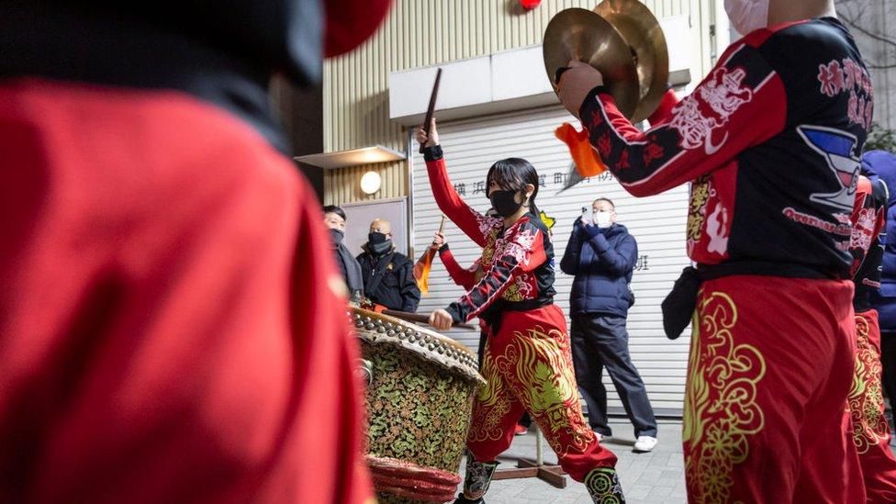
- closer: the red and black embroidered jacket at (756, 151) or the performer playing drum at (519, 330): red and black embroidered jacket
- width of the red and black embroidered jacket at (756, 151) in scene (centimeters): 59
- the performer playing drum at (519, 330) span across (centimeters): 54
